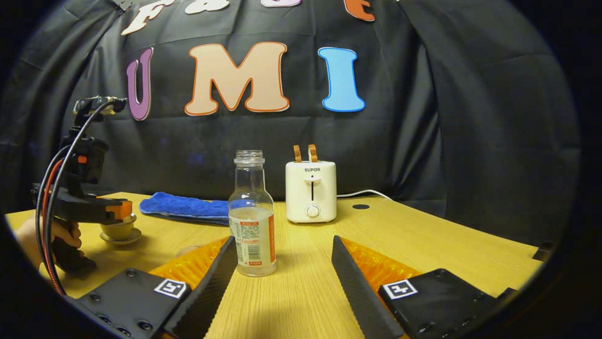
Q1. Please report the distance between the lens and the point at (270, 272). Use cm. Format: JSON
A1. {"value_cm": 25.6}

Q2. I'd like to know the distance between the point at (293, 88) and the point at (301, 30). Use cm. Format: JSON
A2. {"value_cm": 32.6}

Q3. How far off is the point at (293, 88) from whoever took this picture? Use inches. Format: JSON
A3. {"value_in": 25.4}

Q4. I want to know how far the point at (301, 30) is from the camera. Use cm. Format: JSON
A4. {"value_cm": 62.4}

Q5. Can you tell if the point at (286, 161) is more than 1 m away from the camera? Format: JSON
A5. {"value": false}

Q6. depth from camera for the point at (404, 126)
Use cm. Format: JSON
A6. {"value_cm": 70.2}

